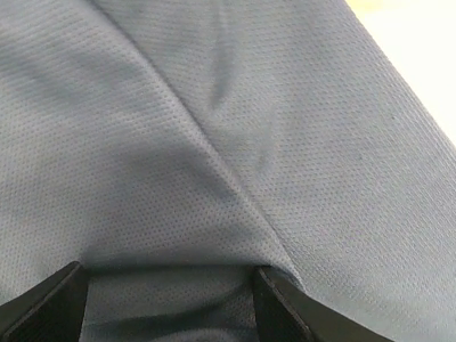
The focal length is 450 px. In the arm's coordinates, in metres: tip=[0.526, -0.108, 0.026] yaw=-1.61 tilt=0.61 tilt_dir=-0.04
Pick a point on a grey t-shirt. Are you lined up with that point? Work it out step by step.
Grey t-shirt: pixel (171, 113)
Going straight down, the gripper lands at: (166, 271)
Error right in the image ≈ 0.002 m
Error up in the image ≈ 0.051 m
Image right, in the arm's axes = (cos(yaw), sin(yaw)) = (cos(-1.61), sin(-1.61)) = (-0.039, -0.999)
Image up, in the arm's axes = (-sin(yaw), cos(yaw)) = (0.999, -0.039)
Move = error right * image right + error up * image up = 0.002 * (-0.039, -0.999) + 0.051 * (0.999, -0.039) = (0.051, -0.004) m
Goal = tip + move = (0.526, -0.108) + (0.051, -0.004) = (0.577, -0.112) m
Distance to move = sqrt(0.051^2 + (-0.004)^2) = 0.051 m
Lined up (within 0.02 m)? 0.051 >= 0.02, so no
